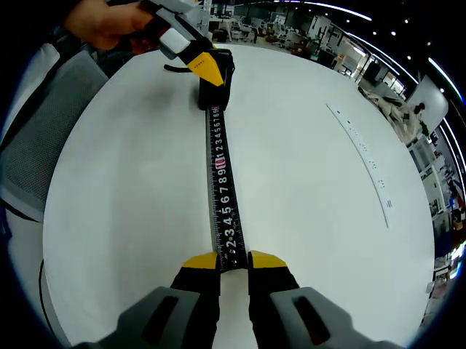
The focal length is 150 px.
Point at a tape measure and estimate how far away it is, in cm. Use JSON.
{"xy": [226, 221], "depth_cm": 12.5}
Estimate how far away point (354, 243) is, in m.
0.143
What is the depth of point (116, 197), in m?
0.132
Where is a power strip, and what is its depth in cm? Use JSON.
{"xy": [350, 129], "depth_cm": 25.8}
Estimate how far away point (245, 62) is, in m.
0.338
